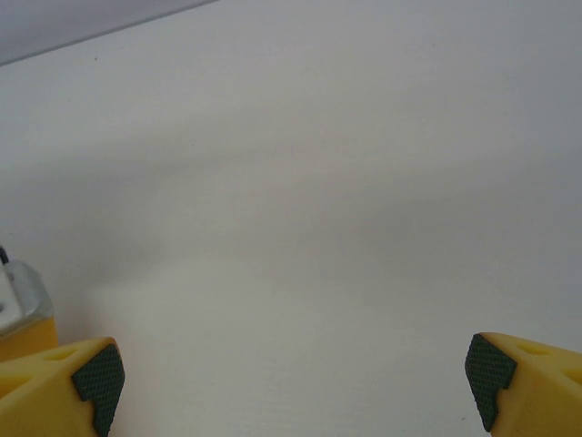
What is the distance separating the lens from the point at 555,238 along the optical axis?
0.238 m

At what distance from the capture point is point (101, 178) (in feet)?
1.317

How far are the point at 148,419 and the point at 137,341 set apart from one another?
0.203 feet

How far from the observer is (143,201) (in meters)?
0.368

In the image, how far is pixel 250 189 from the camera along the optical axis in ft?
1.101

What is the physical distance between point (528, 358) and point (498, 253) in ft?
0.630

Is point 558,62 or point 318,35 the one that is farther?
point 318,35

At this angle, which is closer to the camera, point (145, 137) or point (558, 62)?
point (558, 62)

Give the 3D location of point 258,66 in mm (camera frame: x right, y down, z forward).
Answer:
(-39, -173, 404)

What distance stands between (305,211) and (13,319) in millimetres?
211

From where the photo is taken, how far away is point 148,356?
29.2 cm

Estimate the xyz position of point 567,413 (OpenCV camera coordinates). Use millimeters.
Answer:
(50, 36, 64)

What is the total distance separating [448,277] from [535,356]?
0.590 feet

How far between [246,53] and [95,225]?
258 millimetres

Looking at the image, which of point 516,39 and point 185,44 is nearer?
point 516,39

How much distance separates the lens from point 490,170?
27.2 cm

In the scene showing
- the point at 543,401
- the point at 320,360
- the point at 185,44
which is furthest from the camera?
the point at 185,44

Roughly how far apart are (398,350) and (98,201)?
1.110ft

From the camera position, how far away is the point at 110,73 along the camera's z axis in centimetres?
48.5

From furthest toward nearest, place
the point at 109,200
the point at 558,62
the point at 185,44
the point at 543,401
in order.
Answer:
the point at 185,44
the point at 109,200
the point at 558,62
the point at 543,401

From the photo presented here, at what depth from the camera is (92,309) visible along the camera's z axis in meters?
0.328

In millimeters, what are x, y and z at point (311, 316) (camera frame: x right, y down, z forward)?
(14, 74, 268)

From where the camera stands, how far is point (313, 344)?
0.848 feet
